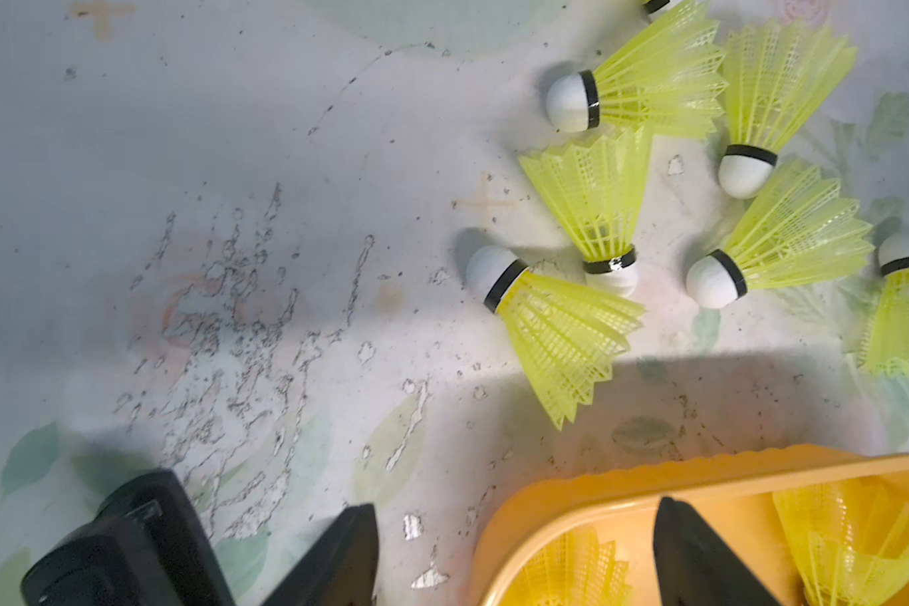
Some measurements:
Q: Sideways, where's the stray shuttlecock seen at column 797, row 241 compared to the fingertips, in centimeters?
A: right: 14.1 cm
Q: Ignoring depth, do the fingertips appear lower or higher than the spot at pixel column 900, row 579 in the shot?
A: higher
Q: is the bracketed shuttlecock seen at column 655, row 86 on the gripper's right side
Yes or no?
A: yes
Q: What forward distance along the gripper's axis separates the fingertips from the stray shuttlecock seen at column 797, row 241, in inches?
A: 5.5 in
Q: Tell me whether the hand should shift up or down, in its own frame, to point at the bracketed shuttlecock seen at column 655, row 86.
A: up
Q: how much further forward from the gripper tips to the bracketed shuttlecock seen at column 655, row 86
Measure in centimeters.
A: 16.1 cm
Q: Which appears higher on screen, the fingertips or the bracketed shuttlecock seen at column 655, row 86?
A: the bracketed shuttlecock seen at column 655, row 86
